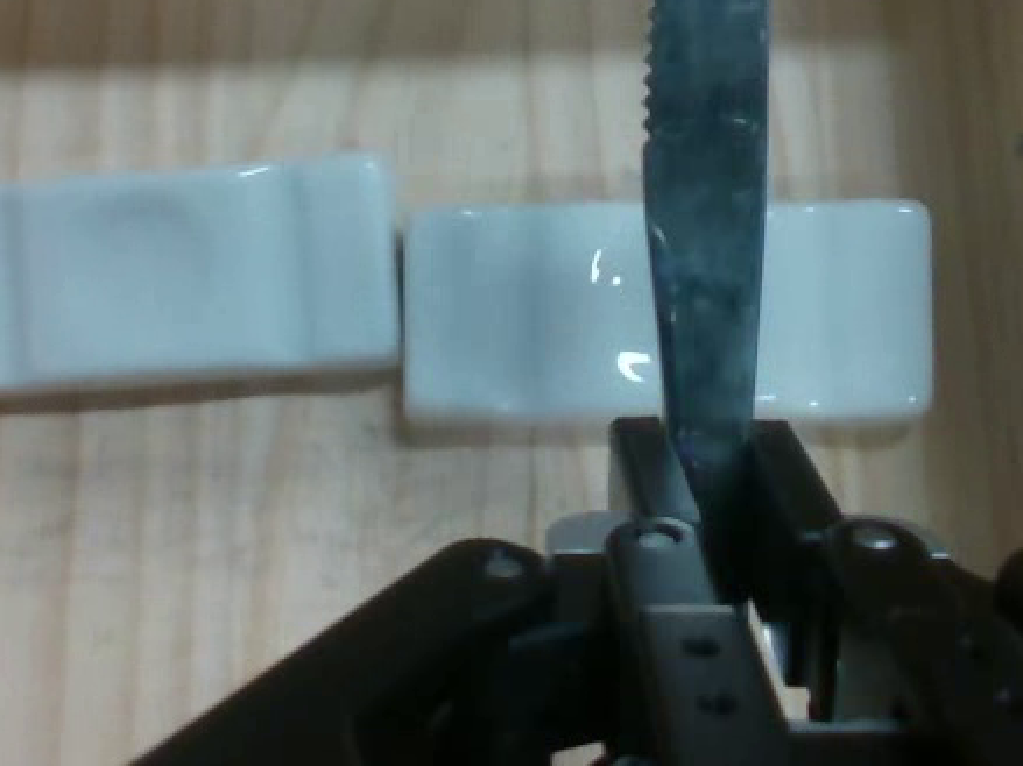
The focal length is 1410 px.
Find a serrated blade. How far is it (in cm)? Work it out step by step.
Position in the image: (711, 5)
Endpoints: (649, 126), (765, 128)
Size in the image = sqrt((765 - 649)**2 + (128 - 126)**2) = 116 px
Real size ~ 1.4 cm
Depth = focal length * real size / size in the image = 1410 * 1.4 / 116 = 17.0 cm
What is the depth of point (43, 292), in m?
0.293
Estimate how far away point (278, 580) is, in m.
0.295
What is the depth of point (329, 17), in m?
0.324
